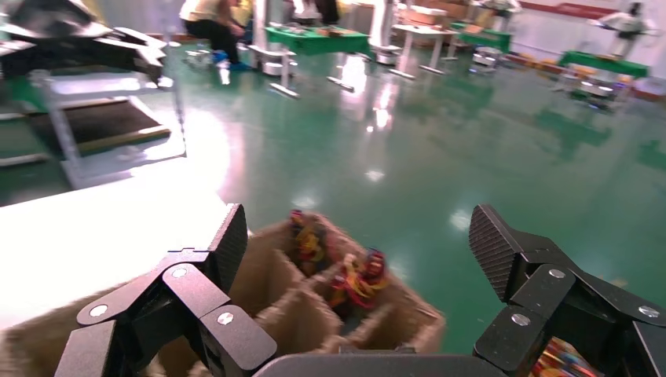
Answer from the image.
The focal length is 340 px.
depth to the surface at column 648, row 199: 291.2 centimetres
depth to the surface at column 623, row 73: 562.1 centimetres
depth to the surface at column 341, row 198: 232.7 centimetres
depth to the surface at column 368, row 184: 251.8 centimetres
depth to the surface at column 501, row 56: 695.7 centimetres
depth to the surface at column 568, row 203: 270.7 centimetres
